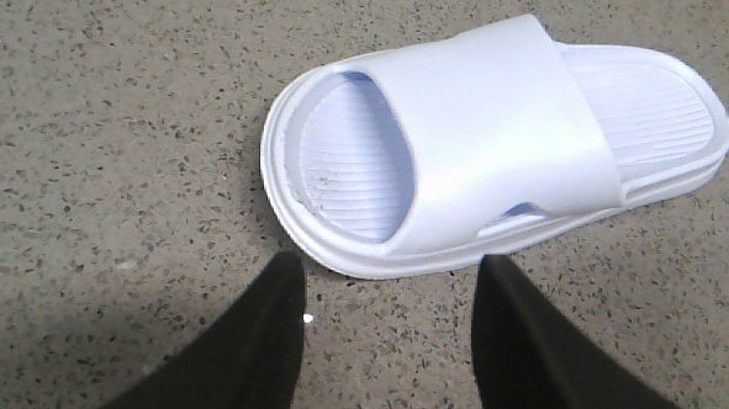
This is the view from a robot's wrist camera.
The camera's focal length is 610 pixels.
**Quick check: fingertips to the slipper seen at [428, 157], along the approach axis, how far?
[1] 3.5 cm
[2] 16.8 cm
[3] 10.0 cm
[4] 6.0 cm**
[3] 10.0 cm

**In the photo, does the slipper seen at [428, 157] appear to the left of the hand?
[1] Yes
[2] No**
[2] No

